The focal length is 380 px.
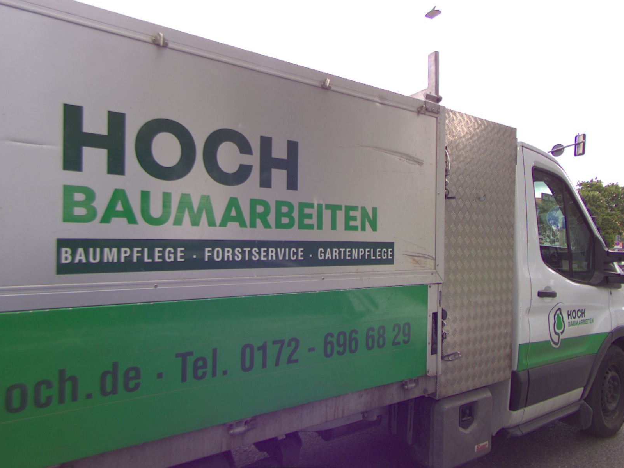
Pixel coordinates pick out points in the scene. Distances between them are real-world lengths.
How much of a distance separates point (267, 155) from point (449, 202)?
4.04 ft

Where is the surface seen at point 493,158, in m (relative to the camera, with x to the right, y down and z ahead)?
(1.12, -0.45, 2.44)

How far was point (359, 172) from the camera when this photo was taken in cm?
172

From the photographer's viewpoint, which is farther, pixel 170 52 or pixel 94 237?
pixel 170 52

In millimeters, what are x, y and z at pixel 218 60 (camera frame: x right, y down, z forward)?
(-297, -528, 1208)

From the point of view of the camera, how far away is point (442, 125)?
214 cm

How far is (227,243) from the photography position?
1.23 meters

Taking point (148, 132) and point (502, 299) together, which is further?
point (502, 299)

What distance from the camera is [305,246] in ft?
4.98

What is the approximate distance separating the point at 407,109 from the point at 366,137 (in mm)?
301

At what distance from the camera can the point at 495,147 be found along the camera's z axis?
2346mm

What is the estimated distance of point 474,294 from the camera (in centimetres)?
219

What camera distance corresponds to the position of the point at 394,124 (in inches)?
72.0

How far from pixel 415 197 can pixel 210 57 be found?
124cm

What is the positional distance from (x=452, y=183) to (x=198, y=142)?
1.39 metres

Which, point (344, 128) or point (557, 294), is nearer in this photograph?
point (344, 128)

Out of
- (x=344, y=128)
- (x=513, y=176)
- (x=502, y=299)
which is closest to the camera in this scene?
(x=344, y=128)

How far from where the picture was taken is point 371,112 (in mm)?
1750

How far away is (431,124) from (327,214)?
0.90m

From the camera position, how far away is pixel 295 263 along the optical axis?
1.47 meters

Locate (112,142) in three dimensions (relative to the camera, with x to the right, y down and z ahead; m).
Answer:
(-0.53, -0.23, 1.01)

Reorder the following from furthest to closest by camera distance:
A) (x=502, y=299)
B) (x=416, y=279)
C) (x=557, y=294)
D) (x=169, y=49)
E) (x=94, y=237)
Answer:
(x=557, y=294), (x=502, y=299), (x=416, y=279), (x=169, y=49), (x=94, y=237)

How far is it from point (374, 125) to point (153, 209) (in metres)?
1.05
